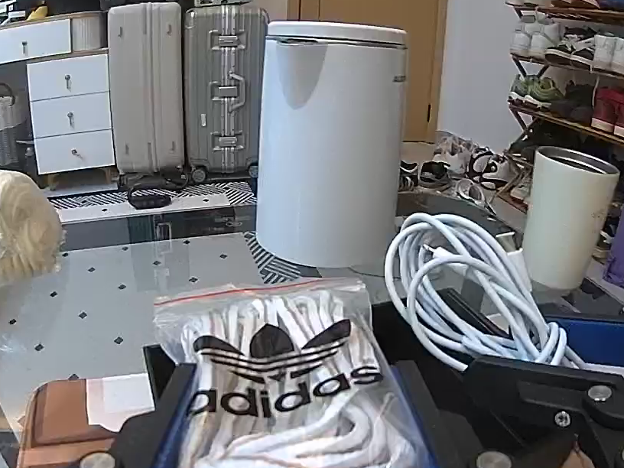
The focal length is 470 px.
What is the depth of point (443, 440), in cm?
8.6
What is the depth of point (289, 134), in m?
0.41
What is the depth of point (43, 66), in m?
1.56
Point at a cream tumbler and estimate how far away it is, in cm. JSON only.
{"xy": [569, 218], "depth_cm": 36.9}
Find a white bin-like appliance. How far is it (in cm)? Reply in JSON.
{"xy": [332, 141], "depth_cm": 40.0}
